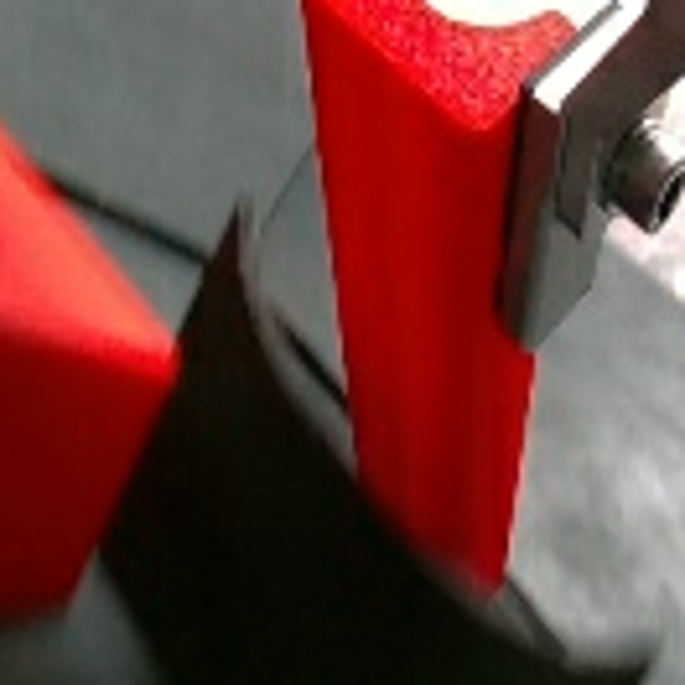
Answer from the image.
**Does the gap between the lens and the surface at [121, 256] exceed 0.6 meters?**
No.

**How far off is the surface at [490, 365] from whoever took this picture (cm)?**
13.9 centimeters.

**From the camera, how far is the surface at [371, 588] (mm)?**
157 millimeters.

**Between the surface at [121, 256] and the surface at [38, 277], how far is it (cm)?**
25.0 centimeters.

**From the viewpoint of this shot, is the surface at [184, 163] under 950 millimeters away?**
Yes.

